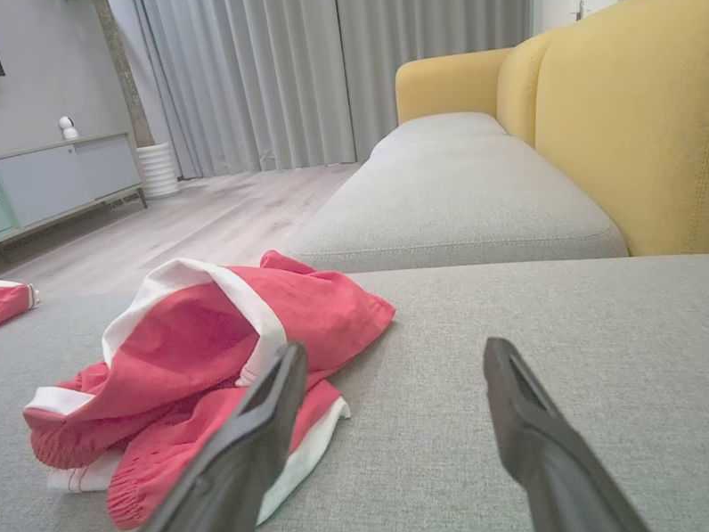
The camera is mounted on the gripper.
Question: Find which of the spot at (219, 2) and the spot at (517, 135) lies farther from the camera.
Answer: It would be the spot at (219, 2).

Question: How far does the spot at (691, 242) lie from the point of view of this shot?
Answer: 0.6 metres.

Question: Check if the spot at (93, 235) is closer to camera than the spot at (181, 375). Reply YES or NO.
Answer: NO

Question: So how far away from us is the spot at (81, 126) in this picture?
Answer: About 3.1 metres from the camera.

